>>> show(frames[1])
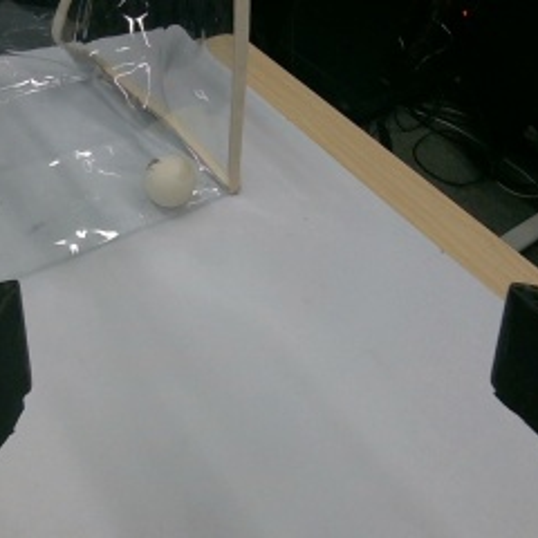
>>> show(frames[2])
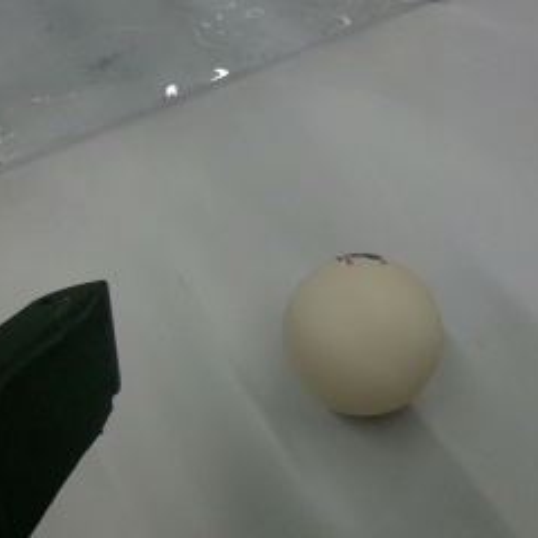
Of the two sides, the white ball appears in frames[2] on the right.
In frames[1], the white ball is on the left.
